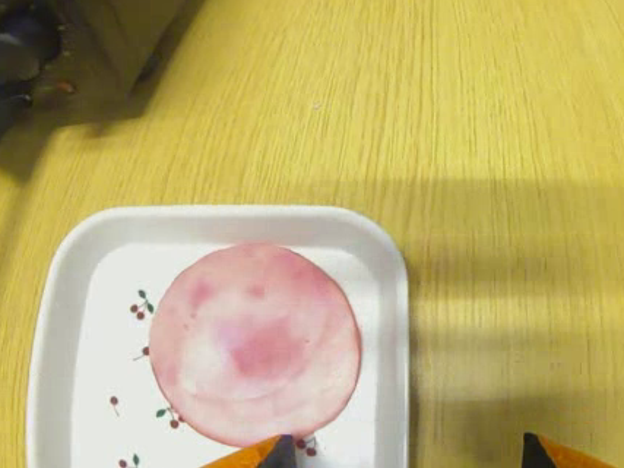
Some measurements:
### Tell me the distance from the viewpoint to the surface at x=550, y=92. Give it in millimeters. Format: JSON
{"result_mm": 205}

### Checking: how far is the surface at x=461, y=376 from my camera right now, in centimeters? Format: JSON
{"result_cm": 15.3}

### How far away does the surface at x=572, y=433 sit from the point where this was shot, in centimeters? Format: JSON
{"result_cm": 13.3}

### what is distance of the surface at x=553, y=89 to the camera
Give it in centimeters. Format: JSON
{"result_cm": 20.6}

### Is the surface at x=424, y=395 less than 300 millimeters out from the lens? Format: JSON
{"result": true}

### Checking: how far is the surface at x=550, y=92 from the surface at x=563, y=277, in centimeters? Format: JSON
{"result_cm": 11.4}

